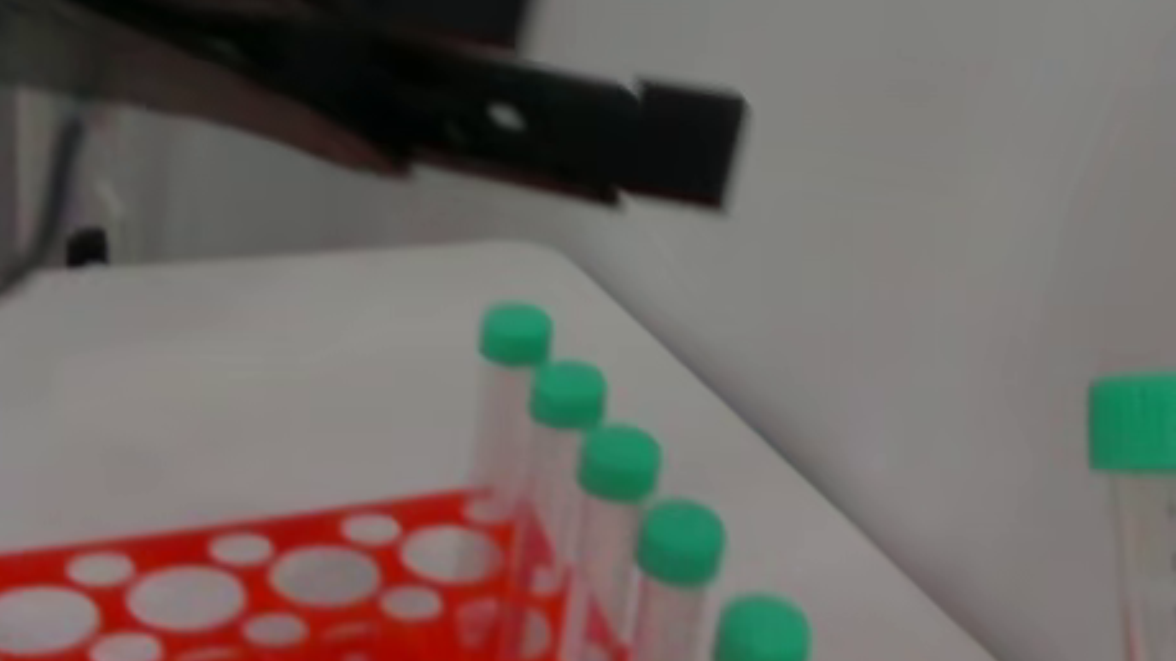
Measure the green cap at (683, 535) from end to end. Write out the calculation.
True size ~ 1.8 cm
Edges: (672, 582), (692, 502)
Size in pixels = sqrt((692 - 672)**2 + (582 - 502)**2) = 82 px
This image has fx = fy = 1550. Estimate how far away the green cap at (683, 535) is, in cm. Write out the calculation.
Depth = focal length * true size / size in pixels = 1550 * 1.8 / 82 = 34.0 cm
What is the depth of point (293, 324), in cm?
61.0
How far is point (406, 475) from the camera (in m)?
0.532
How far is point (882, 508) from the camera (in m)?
0.566
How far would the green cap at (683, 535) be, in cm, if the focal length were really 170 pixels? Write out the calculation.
Depth = focal length * true size / size in pixels = 170 * 1.8 / 82 = 3.7 cm
